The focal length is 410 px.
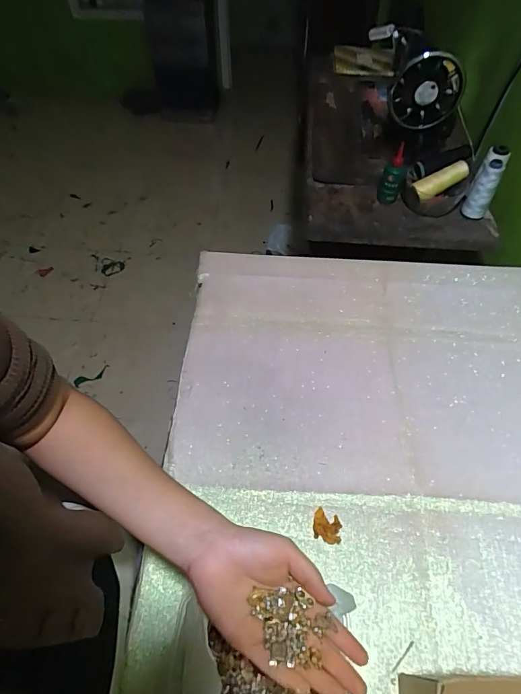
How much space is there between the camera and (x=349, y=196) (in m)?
0.86

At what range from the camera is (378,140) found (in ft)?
3.07

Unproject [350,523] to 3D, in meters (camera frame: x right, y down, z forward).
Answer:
(0.109, 0.214, 0.498)

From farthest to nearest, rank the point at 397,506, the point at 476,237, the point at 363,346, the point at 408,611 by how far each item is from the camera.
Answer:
1. the point at 476,237
2. the point at 363,346
3. the point at 397,506
4. the point at 408,611

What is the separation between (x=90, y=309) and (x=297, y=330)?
120.7 cm

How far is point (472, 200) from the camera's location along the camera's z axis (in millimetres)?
786

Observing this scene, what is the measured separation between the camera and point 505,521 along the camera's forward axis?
49.6 cm

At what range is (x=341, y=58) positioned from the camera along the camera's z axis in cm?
120.5

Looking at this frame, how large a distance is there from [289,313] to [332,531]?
1.117 feet

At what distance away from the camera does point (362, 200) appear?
0.85m

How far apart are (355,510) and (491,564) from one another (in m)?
0.16

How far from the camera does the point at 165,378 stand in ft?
4.59

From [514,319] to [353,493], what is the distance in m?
0.40

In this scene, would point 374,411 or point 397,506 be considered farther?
point 374,411

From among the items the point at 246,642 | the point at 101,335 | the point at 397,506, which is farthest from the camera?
the point at 101,335

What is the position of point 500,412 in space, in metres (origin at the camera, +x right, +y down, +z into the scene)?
(0.342, 0.094, 0.585)

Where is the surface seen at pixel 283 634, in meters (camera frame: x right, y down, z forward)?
(0.018, 0.218, 0.310)

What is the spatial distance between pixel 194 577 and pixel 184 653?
14.9 centimetres

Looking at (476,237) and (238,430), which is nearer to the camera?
(238,430)

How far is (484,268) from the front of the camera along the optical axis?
0.73 metres

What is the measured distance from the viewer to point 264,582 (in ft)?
1.07

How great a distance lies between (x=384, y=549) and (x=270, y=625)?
0.22 metres

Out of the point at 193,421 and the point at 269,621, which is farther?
the point at 193,421
